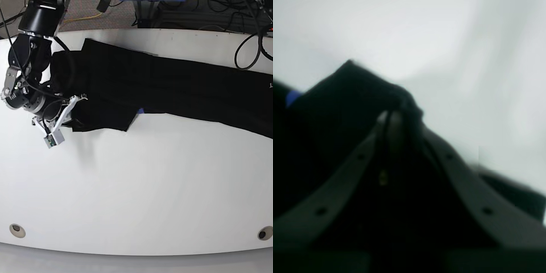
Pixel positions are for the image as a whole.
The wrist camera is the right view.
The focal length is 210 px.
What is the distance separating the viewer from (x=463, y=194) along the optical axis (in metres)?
0.07

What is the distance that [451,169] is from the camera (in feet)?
0.25

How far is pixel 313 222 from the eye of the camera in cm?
5.4

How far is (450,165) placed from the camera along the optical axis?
0.08 meters

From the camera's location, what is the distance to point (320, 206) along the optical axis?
0.06 metres

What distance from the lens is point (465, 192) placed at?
0.216ft

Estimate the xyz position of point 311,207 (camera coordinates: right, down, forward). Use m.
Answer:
(-0.028, 0.020, 0.059)

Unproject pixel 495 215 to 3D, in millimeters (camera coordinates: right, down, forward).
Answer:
(23, 22, 57)

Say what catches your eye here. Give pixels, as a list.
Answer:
- small blue label (293, 97)

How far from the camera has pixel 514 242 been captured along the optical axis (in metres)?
0.05

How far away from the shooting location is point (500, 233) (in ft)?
0.17
